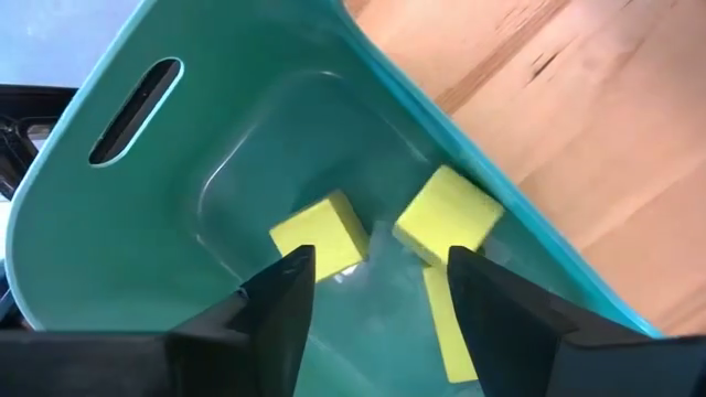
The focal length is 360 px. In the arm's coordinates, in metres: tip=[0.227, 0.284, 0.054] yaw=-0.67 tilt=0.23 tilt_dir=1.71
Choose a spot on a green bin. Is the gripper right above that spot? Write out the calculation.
Green bin: at (270, 116)
Where the gripper would land: (395, 233)
Gap right in the picture ~ -0.060 m
Gap up in the picture ~ 0.048 m
Picture right, in the arm's axes = (cos(yaw), sin(yaw)) = (cos(-0.67), sin(-0.67)) = (0.784, -0.621)
Picture up, in the arm's axes = (-sin(yaw), cos(yaw)) = (0.621, 0.784)
Move = gap right * picture right + gap up * picture up = -0.060 * (0.784, -0.621) + 0.048 * (0.621, 0.784) = (-0.017, 0.075) m
New position = tip + move = (0.227, 0.284) + (-0.017, 0.075) = (0.210, 0.359) m
Distance to move = sqrt((-0.017)**2 + 0.075**2) = 0.077 m
Lined up (within 0.02 m)? 0.077 >= 0.02, so no
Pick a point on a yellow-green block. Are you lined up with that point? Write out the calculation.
Yellow-green block: at (324, 226)
Where the gripper would land: (395, 233)
Gap right in the picture ~ -0.027 m
Gap up in the picture ~ 0.002 m
Picture right, in the arm's axes = (cos(yaw), sin(yaw)) = (cos(-0.67), sin(-0.67)) = (0.784, -0.621)
Picture up, in the arm's axes = (-sin(yaw), cos(yaw)) = (0.621, 0.784)
Move = gap right * picture right + gap up * picture up = -0.027 * (0.784, -0.621) + 0.002 * (0.621, 0.784) = (-0.020, 0.018) m
New position = tip + move = (0.227, 0.284) + (-0.020, 0.018) = (0.207, 0.302) m
Distance to move = sqrt((-0.020)**2 + 0.018**2) = 0.027 m
Lined up (within 0.02 m)? 0.027 >= 0.02, so no
